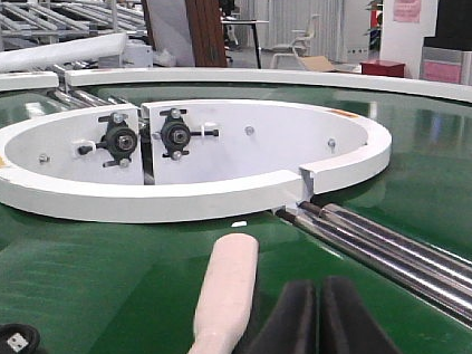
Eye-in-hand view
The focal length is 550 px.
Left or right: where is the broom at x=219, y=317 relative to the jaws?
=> left
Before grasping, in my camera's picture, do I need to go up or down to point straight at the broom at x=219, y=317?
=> down
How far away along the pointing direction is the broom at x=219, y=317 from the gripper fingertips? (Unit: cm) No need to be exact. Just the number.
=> 20
